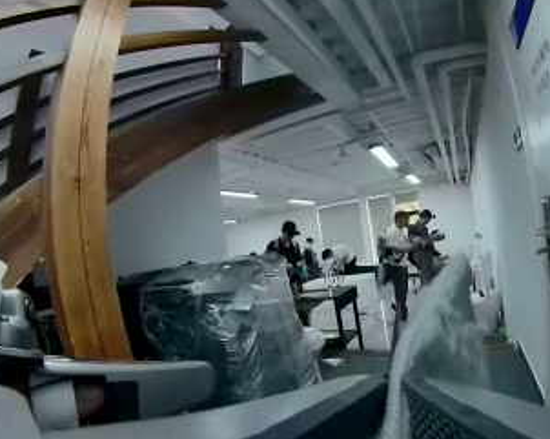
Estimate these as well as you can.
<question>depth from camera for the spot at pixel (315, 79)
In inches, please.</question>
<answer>About 79.2 inches</answer>
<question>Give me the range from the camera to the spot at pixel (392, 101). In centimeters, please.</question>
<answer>About 221.6 centimeters</answer>
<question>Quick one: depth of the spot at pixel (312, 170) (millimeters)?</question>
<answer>About 4048 millimeters</answer>
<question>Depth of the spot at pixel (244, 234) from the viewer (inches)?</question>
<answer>About 196.1 inches</answer>
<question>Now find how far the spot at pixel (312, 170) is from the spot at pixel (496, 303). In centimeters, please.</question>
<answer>About 304.4 centimeters</answer>
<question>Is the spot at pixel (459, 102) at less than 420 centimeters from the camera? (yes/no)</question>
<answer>Yes</answer>
